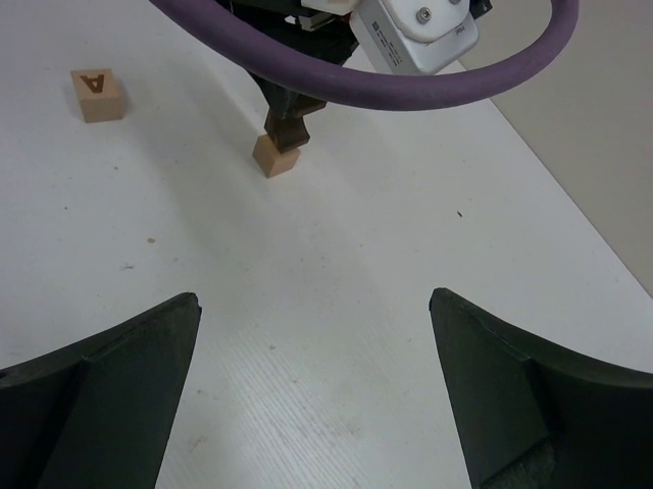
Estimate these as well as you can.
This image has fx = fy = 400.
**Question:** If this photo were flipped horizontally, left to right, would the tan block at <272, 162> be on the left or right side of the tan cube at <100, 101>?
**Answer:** left

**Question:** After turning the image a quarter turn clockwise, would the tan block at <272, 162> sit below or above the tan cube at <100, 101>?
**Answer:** below

